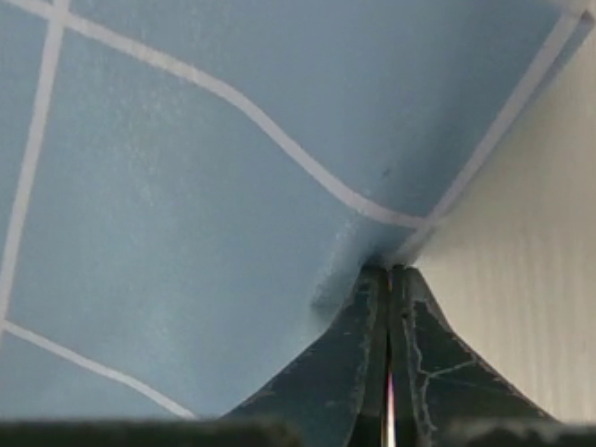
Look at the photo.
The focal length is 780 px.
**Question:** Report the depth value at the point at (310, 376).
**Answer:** Around 3.6 in.

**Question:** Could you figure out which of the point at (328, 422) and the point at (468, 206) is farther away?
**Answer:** The point at (468, 206).

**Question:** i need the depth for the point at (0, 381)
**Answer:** Around 8.0 in.

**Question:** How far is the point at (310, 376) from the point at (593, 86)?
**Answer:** Around 3.0 in.

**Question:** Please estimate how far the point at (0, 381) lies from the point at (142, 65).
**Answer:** Around 3.9 in.

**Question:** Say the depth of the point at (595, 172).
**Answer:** Around 5.5 in.

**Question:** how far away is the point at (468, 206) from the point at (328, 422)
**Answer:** Around 3.2 in.

